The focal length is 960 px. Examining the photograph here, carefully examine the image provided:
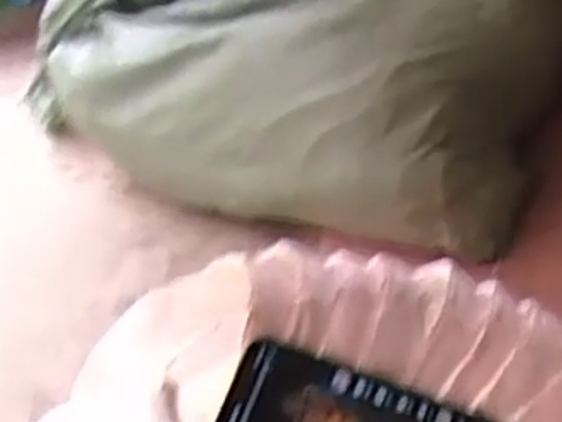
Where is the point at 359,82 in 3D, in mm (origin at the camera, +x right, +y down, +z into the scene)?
(97, -158, 1164)

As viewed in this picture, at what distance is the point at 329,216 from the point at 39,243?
0.414 m

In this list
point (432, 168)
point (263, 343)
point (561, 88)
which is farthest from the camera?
point (561, 88)

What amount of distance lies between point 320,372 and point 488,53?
2.294 ft

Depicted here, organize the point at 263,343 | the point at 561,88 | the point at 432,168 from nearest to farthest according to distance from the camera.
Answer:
the point at 263,343, the point at 432,168, the point at 561,88

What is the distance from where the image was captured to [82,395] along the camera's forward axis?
2.411 feet

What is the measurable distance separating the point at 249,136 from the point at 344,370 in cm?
66.8

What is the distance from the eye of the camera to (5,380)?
1.321 m

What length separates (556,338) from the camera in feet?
2.058

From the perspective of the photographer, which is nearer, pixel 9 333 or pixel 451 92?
pixel 451 92

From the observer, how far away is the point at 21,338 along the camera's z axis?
1.334 m

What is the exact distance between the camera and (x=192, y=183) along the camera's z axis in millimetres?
1294

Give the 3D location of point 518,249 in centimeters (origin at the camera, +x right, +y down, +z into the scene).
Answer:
(30.5, 5.0, 120.9)

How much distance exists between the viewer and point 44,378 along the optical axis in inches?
52.17

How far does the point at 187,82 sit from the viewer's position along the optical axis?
1223mm

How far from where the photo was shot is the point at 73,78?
4.528ft

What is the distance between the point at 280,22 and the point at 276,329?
0.658 m

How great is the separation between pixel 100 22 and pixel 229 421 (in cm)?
92.4

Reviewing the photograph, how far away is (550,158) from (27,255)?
28.86 inches

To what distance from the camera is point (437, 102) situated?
1.143 meters

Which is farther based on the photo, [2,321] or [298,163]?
[2,321]

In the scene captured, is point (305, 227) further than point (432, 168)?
Yes

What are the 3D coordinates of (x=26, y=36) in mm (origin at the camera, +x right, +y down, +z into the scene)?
(-499, -344, 1915)
